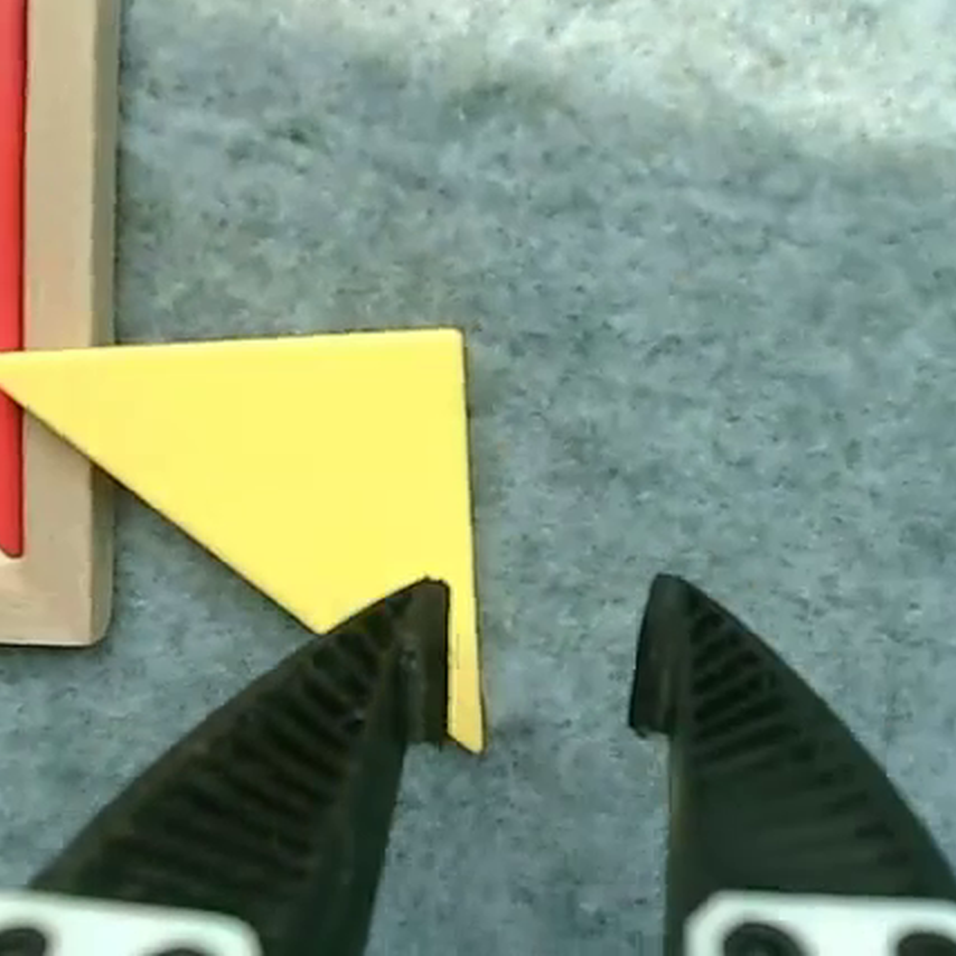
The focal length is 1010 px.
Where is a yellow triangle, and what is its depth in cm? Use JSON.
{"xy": [305, 457], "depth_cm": 15.5}
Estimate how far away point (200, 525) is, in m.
0.15
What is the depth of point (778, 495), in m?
0.16
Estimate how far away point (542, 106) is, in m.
0.16
